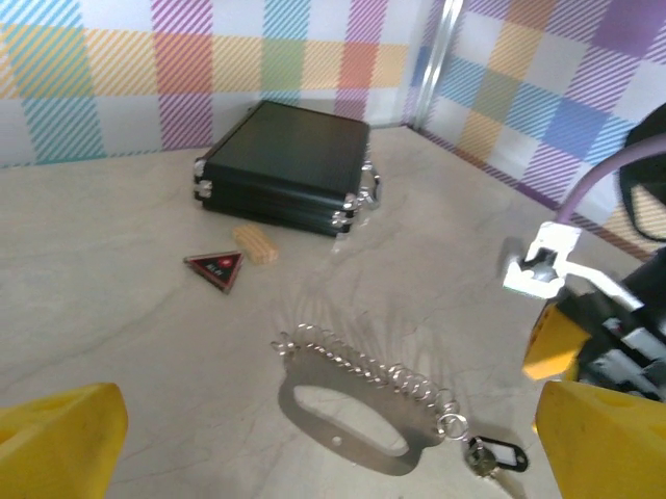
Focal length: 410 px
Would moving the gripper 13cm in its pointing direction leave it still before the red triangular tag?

Yes

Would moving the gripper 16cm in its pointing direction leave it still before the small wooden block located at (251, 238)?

Yes

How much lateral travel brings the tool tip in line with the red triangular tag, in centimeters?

Should be 11.6cm left.

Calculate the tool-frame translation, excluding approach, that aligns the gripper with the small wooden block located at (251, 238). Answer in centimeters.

You'd move 8.9cm left and 12.6cm down.

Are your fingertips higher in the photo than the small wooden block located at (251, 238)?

No.

